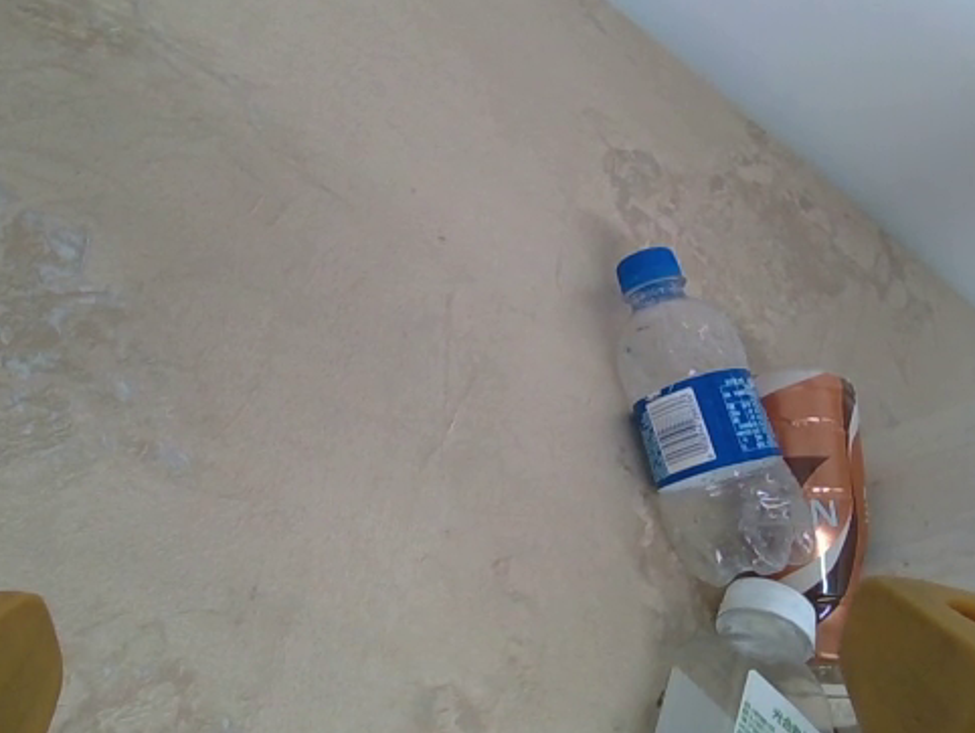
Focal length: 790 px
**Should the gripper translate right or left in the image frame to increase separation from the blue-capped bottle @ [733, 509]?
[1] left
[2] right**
[1]

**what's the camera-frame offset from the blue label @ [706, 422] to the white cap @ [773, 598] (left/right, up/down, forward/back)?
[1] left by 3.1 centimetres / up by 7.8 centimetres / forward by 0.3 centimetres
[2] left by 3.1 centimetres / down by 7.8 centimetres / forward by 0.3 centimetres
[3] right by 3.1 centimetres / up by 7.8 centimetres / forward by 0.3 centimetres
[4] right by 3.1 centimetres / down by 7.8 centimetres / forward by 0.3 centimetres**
[4]

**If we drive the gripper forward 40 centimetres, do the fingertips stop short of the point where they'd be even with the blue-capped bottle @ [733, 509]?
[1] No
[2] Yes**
[1]

